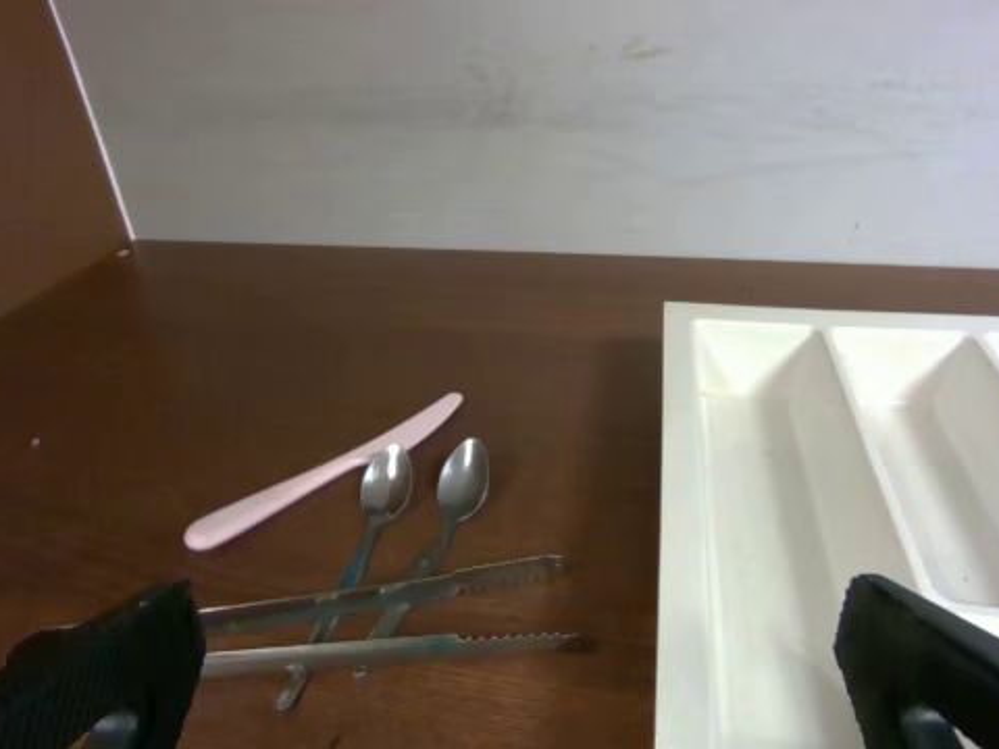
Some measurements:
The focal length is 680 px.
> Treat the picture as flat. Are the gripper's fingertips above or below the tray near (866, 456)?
Below.
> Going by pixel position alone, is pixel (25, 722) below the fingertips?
Yes.
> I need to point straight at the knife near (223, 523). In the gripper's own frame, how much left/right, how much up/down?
Left 155 mm and down 148 mm.
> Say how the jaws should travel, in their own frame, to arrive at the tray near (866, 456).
Right 155 mm, down 94 mm and forward 187 mm.
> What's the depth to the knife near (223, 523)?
346 mm.
